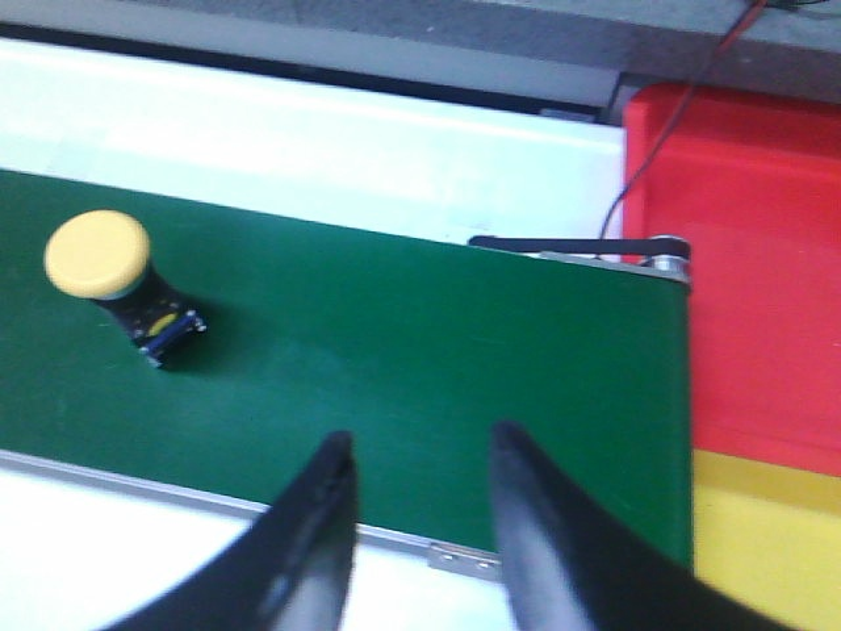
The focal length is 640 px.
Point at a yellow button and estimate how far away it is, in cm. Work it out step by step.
Pixel: (97, 253)
Opposite edges: (97, 210), (97, 297)
Span in the image = 297 − 210 = 87 px
True span ≈ 3.5 cm
Distance from the camera = focal length × true span ÷ span in the image = 640 × 3.5 ÷ 87 = 25.7 cm
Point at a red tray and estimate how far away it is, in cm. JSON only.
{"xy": [743, 183], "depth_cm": 44.8}
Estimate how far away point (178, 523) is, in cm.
34.6
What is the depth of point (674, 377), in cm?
31.0
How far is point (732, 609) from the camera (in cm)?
6.2
